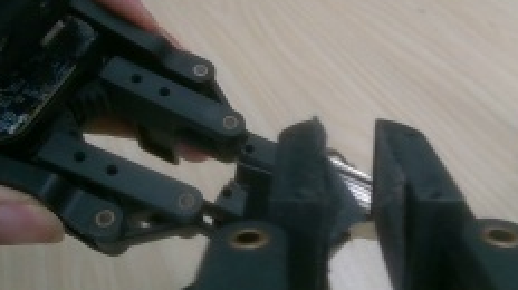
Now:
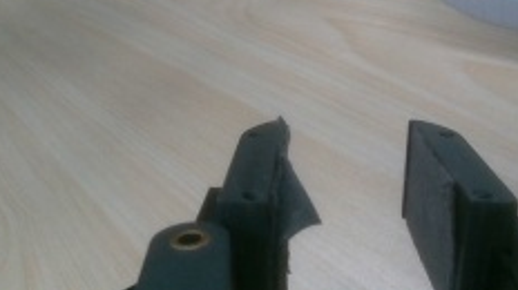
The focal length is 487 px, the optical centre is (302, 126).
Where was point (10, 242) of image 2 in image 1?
out of view
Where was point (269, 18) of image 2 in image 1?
hidden
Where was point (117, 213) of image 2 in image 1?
out of view
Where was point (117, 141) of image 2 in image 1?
out of view
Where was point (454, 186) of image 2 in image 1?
on the gripper
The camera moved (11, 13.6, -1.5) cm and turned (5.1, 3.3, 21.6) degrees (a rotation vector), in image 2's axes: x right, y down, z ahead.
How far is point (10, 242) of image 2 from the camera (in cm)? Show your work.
In image 1: out of view, so can't triangulate
Depth: about 22.2 cm
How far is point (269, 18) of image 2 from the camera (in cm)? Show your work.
In image 1: hidden, so can't triangulate
Depth: about 28.6 cm
